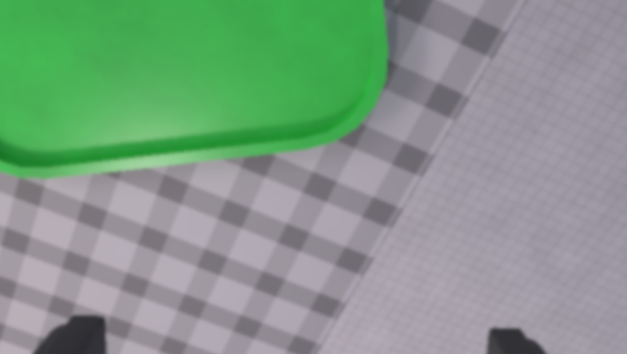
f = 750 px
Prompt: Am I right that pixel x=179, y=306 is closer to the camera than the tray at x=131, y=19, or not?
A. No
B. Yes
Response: A. No

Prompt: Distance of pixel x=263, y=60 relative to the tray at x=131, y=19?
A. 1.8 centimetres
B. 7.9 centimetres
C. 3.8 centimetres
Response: B. 7.9 centimetres

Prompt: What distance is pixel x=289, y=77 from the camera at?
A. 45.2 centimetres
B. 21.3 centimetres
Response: A. 45.2 centimetres

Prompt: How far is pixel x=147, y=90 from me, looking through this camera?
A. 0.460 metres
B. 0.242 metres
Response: A. 0.460 metres

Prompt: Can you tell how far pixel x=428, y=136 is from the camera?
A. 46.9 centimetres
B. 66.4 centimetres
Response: A. 46.9 centimetres

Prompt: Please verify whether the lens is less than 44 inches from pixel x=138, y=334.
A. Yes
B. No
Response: A. Yes

